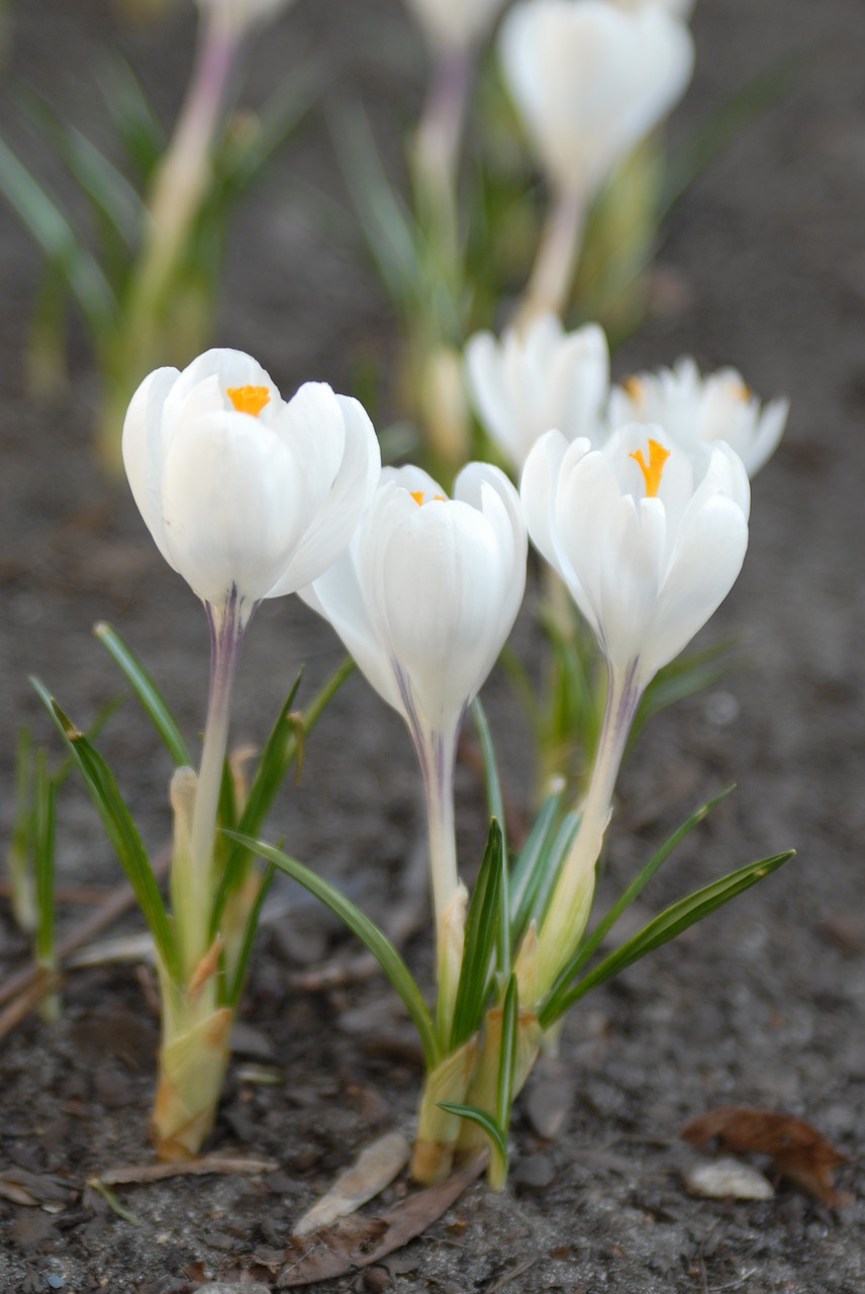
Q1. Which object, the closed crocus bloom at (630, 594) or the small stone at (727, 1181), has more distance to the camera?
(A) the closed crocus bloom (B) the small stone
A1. B

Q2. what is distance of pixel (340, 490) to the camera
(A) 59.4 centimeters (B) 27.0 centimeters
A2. B

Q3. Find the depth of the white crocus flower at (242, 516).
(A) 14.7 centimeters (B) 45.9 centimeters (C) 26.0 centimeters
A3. C

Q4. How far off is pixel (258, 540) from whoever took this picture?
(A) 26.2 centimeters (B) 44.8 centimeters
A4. A

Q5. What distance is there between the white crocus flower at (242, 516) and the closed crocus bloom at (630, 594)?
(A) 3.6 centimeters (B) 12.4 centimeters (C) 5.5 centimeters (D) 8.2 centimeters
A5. C

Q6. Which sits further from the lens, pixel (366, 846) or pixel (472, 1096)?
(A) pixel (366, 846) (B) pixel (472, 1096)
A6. A

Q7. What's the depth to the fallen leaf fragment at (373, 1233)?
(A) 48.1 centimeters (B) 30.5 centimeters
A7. B

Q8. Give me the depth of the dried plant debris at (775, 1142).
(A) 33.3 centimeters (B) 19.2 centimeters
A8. A

